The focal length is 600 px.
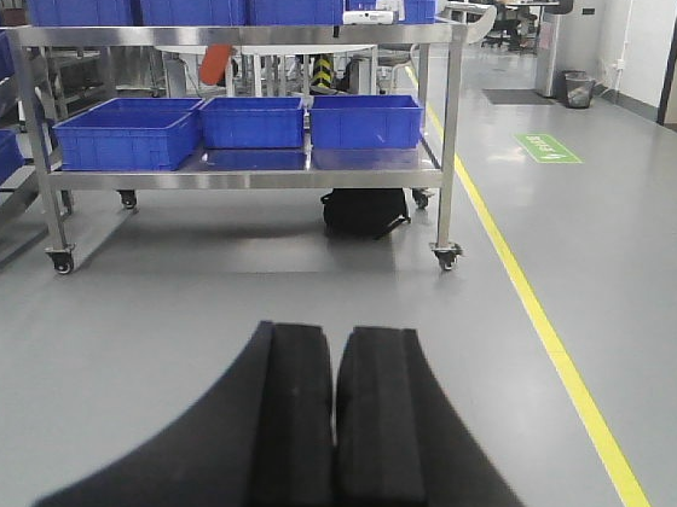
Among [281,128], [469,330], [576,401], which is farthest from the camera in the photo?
[281,128]

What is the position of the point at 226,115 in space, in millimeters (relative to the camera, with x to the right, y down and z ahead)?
(-452, -563, 2393)

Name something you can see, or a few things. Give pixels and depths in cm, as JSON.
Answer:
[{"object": "wheeled steel cart", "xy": [238, 181], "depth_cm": 209.3}, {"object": "black bag", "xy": [364, 211], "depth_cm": 248.1}]

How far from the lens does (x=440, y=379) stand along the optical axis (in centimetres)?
163.3

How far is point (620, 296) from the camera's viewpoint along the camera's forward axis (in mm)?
2077

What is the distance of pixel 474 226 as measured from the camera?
2.658m

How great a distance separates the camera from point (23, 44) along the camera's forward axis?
1888 mm

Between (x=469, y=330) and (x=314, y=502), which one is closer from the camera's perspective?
(x=314, y=502)

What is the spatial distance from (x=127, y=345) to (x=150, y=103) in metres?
1.243

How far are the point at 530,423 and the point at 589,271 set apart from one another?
968 millimetres

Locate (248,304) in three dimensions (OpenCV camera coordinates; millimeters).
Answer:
(-303, 173, 2007)

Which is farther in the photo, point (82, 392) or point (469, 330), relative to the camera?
point (469, 330)

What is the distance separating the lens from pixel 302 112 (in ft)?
7.965

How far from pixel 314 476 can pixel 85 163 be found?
226.9cm

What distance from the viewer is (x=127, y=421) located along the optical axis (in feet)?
4.823

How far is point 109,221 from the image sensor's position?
2.727 meters

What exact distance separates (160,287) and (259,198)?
99.3 cm

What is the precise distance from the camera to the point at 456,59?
1.962 metres
